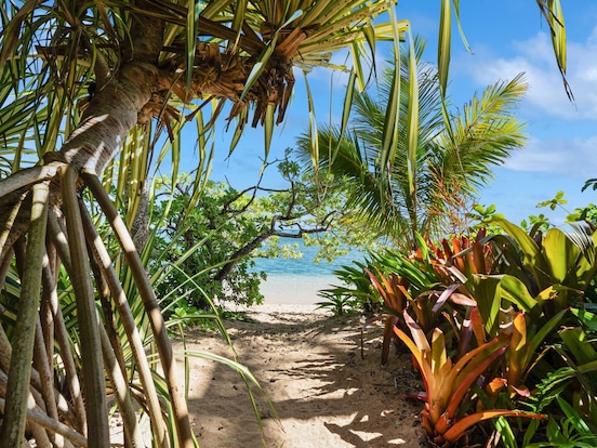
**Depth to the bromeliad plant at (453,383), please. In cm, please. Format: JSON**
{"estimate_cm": 268.1}

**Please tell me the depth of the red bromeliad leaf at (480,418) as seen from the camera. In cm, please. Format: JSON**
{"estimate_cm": 252.6}

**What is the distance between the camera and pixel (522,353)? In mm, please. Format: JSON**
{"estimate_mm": 2611}

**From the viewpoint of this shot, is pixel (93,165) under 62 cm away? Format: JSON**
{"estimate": false}

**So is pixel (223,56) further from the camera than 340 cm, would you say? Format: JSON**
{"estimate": false}

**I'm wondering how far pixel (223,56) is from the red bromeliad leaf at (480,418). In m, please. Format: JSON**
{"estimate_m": 1.765}

